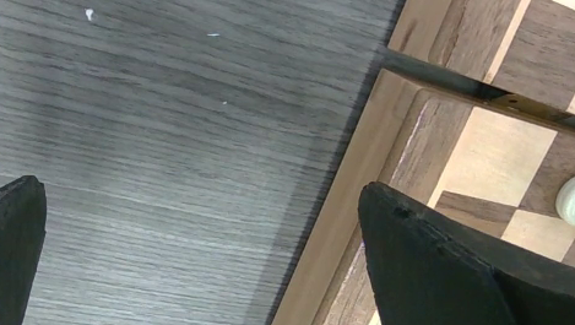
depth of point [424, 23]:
6.3 in.
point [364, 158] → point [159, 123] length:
2.6 in.
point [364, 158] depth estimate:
6.9 in.
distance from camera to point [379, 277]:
5.4 in.
